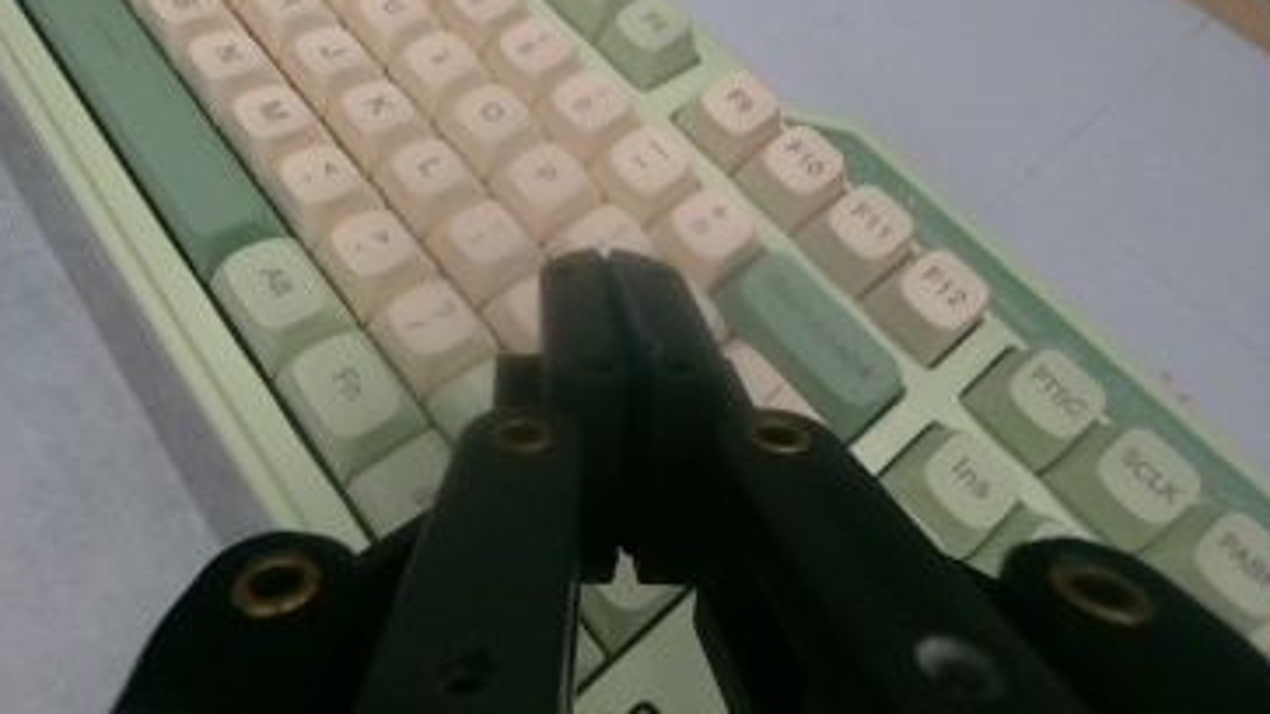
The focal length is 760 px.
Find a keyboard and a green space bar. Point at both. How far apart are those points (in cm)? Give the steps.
Keyboard: at (369, 92), depth ≈ 15.9 cm
Green space bar: at (194, 180), depth ≈ 14.3 cm
Offset in the image plane ≈ 3.6 cm
Depth offset = 15.9 − 14.3 = 1.6 cm
Straight-line distance = √(offset in the image plane² + depth offset²) = √(3.6² + 1.6²) = 3.9 cm
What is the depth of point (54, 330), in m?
0.152
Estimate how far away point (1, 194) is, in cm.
16.6
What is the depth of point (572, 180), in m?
0.154
